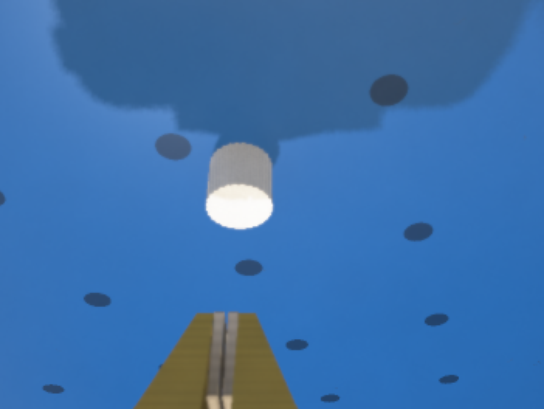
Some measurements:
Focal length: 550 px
**Question:** I'd like the distance from the camera to the cap seen at (239, 186). Use a full sentence.
**Answer:** The range from the camera to the cap seen at (239, 186) is 14.0 centimetres.

**Question:** Say which is more distant from the camera: the spot at (236, 39) or the spot at (169, 329). Use a full sentence.
**Answer:** Between the spot at (236, 39) and the spot at (169, 329), the greater distance from the camera belongs to the spot at (169, 329).

**Question:** What's the 3D distance the spot at (11, 147) to the cap seen at (239, 186)? Use a full sentence.
**Answer:** The vector from the spot at (11, 147) to the cap seen at (239, 186) has a length of 6.3 centimetres.

**Question:** Please report the distance between the lens and the spot at (78, 101). Use a full sentence.
**Answer:** The camera depth at the spot at (78, 101) is 14.0 centimetres.

**Question:** From the camera, how far is the spot at (309, 357)? Use a full sentence.
**Answer:** Looking through the camera, the spot at (309, 357) is about 24.2 centimetres away.

**Question:** What distance separates the spot at (78, 101) from the spot at (309, 357)? Use a full sentence.
**Answer:** The 3D distance between the spot at (78, 101) and the spot at (309, 357) comes to 15.2 centimetres.

**Question:** Please report the distance between the lens and the spot at (309, 330). Use a full sentence.
**Answer:** The distance from the camera to the spot at (309, 330) is 22.5 centimetres.

